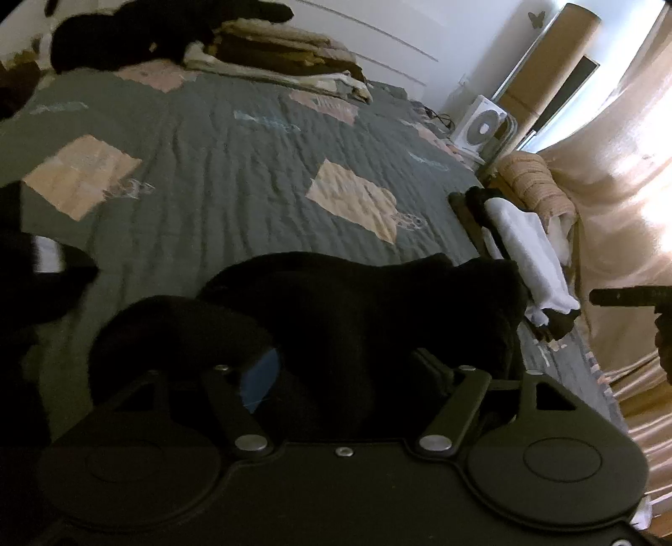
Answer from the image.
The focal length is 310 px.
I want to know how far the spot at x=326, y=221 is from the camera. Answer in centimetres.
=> 53.3 centimetres.
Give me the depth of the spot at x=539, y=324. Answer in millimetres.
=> 577 millimetres.
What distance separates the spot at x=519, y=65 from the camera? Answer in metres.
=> 1.426 metres.
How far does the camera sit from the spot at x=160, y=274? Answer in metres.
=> 0.330 metres.
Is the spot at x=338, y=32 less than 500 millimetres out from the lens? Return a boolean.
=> False
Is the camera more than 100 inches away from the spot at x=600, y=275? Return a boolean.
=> False
